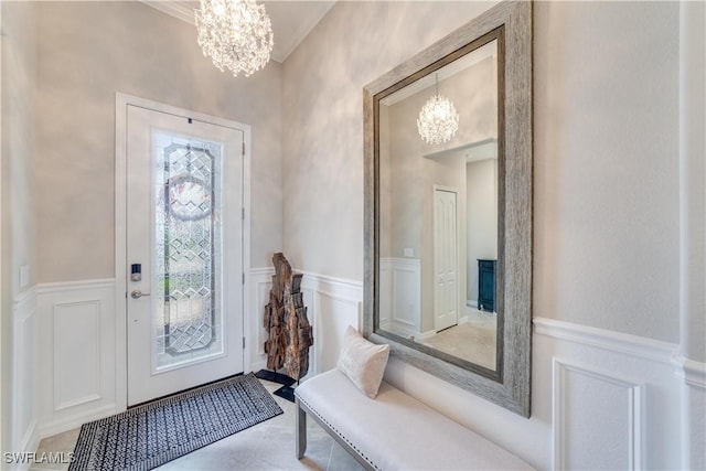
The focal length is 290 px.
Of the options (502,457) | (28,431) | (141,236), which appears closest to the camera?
(502,457)

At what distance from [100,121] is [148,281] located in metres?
1.28

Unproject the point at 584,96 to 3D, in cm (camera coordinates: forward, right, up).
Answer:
(109, 88, 53)

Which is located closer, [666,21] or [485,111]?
[666,21]

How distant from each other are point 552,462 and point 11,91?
309 cm

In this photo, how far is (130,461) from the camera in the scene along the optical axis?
5.69ft

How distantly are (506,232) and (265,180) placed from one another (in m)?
2.41

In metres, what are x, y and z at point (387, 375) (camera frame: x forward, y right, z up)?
(1.88, 0.23, -0.92)

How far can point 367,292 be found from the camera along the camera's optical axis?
202 cm

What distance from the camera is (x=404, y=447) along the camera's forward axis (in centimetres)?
124

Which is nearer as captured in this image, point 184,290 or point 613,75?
point 613,75

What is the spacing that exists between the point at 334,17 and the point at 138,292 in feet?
9.08

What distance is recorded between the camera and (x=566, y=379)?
43.9 inches

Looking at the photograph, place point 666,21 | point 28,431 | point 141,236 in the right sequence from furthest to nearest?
point 141,236 → point 28,431 → point 666,21

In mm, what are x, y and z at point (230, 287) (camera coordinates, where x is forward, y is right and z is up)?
(2746, -1181, -498)

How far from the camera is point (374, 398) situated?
161 cm

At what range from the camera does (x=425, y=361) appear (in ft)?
5.32

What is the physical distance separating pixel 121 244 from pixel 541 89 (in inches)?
114

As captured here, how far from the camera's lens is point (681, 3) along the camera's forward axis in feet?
2.89

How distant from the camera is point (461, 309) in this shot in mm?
1565

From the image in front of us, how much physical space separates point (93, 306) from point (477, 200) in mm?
2760

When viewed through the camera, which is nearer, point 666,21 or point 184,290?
point 666,21

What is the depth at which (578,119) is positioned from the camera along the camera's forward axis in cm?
111
